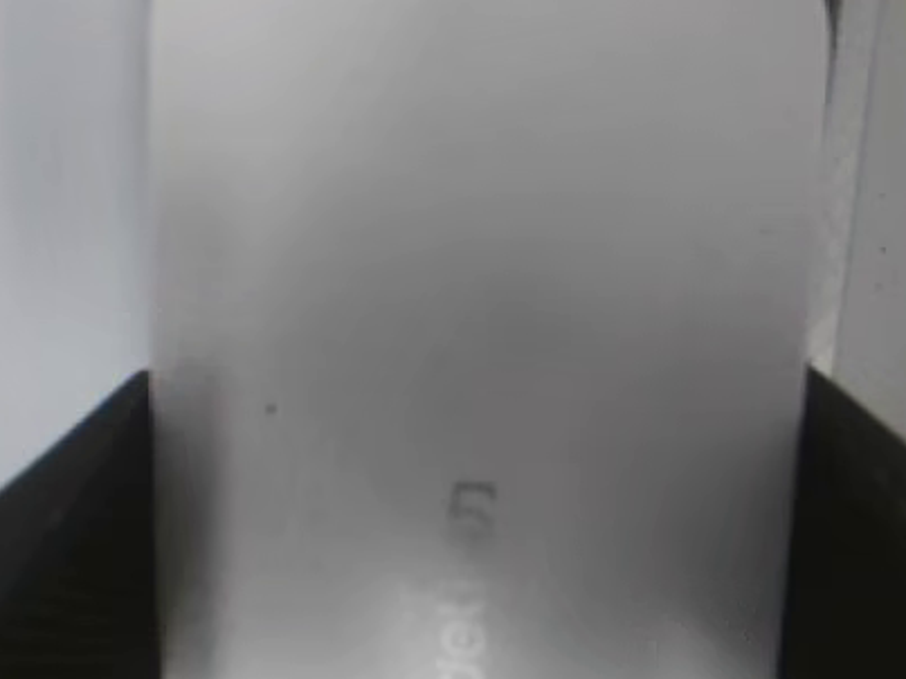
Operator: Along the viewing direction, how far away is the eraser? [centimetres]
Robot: 9.8 centimeters
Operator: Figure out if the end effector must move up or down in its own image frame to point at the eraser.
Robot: Up
